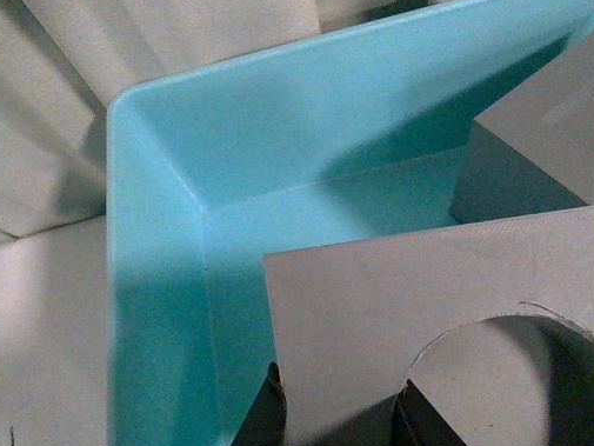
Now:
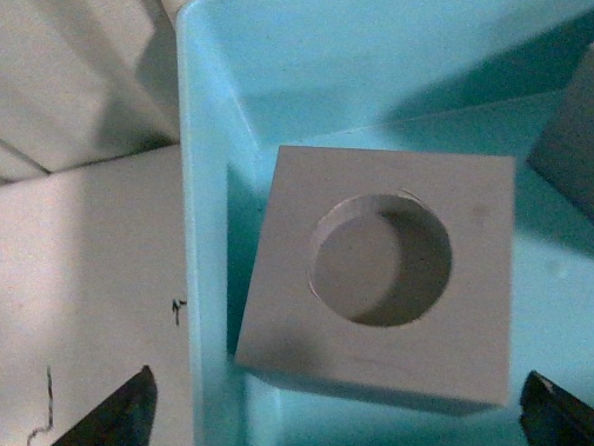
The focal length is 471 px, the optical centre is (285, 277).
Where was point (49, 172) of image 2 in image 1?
[16, 237]
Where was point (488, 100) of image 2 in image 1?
[415, 157]
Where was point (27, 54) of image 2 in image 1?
out of view
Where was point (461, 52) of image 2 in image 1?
[378, 119]
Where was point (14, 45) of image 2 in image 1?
out of view
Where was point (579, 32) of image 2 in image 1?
[483, 97]
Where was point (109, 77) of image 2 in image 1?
[60, 156]
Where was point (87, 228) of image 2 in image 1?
[50, 290]
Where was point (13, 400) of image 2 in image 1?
out of view
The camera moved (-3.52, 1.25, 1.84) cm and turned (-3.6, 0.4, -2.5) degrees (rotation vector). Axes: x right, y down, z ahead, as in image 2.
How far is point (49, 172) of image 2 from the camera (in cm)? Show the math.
Same point in image 1: (16, 237)
Lens distortion: small
Corrected for the turn = (16, 237) rotated by (3.6, -0.4, 2.5) degrees = (12, 195)
Shift in x = 12 − 49 = -37 px
Pixels from centre = 12 − 285 = -273 px
Depth = (focal length × move right − pixels from centre × move ahead) ÷ shift = (471 × (-3.52) − (-273) × 1.84) ÷ (-37) = (-1657.92 − (-502.32)) ÷ (-37) = -1155.6 ÷ (-37) = 31.2 cm
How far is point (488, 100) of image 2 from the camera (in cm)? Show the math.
Same point in image 1: (415, 157)
Lens distortion: small
Corrected for the turn = (415, 157) rotated by (3.6, -0.4, 2.5) degrees = (420, 131)
Shift in x = 420 − 488 = -68 px
Pixels from centre = 420 − 285 = 135 px
Depth = (focal length × move right − pixels from centre × move ahead) ÷ shift = (471 × (-3.52) − 135 × 1.84) ÷ (-68) = (-1657.92 − 248.4) ÷ (-68) = -1906.32 ÷ (-68) = 28.0 cm
